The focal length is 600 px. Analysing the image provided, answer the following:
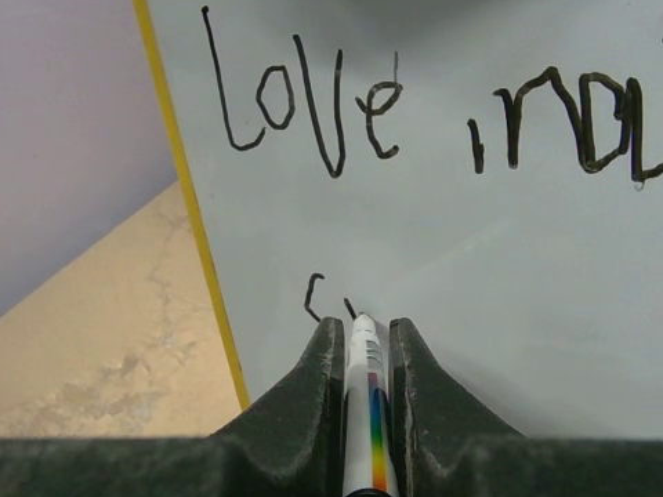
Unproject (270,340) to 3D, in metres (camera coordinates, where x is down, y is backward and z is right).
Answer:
(0.039, -0.253, -0.025)

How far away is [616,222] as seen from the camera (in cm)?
15.6

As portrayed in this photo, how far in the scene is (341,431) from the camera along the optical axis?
0.341 feet

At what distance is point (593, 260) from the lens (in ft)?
0.535

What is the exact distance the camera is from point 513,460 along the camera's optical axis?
3.3cm

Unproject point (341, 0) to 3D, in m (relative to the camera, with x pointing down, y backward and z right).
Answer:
(-0.073, -0.179, 0.003)

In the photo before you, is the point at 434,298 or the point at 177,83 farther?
the point at 177,83

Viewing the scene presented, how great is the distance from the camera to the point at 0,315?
60.9 cm

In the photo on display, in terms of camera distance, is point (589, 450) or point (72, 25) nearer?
point (589, 450)

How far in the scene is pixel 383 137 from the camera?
18.7 centimetres

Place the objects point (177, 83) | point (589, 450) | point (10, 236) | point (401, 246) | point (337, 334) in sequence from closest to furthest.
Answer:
1. point (589, 450)
2. point (337, 334)
3. point (401, 246)
4. point (177, 83)
5. point (10, 236)

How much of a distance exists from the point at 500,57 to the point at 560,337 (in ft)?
0.275

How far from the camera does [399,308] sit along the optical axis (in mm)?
208

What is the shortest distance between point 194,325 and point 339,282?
10.98 inches

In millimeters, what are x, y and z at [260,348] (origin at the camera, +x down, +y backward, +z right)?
(43, -258, -30)

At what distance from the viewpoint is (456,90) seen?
0.553ft

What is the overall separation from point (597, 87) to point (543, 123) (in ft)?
0.053

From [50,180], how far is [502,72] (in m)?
0.538

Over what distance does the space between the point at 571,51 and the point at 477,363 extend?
0.102 meters

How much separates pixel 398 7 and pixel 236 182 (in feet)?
0.300

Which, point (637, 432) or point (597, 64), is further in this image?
point (637, 432)

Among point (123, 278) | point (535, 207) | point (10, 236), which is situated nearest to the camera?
point (535, 207)

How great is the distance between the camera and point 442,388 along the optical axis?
0.322 ft
